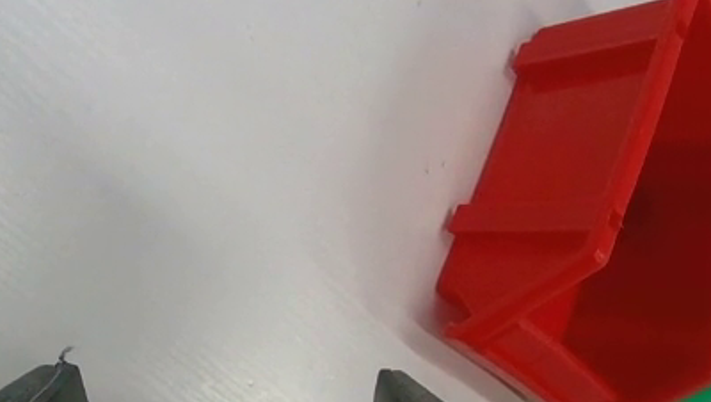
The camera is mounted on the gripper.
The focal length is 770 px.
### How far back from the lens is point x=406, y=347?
Roughly 0.336 m

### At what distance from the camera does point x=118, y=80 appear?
Roughly 0.247 m

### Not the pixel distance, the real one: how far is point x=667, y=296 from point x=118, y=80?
Roughly 0.280 m

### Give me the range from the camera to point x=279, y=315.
Roughly 0.289 m

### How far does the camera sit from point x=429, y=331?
Roughly 0.346 m

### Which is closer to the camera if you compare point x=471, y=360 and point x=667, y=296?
Point x=471, y=360

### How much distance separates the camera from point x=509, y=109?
Roughly 0.384 m

